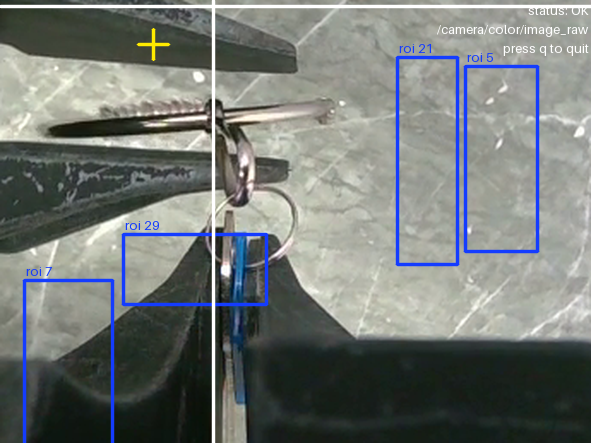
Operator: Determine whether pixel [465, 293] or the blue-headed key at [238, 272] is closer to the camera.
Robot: In the comparison between pixel [465, 293] and the blue-headed key at [238, 272], the closer to the camera is the blue-headed key at [238, 272].
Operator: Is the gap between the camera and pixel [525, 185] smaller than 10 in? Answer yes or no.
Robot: no
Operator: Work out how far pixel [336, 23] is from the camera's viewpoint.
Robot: Along the camera's viewing axis, pixel [336, 23] is 17.2 in out.
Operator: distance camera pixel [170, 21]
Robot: Relative to the camera, pixel [170, 21] sits at a depth of 5.3 in.
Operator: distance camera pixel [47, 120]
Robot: Pixel [47, 120] is at a depth of 14.8 in.
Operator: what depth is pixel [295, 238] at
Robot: Measured from the camera, pixel [295, 238] is 17.4 in away.
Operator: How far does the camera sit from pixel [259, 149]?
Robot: In this image, the depth of pixel [259, 149] is roughly 16.8 in.
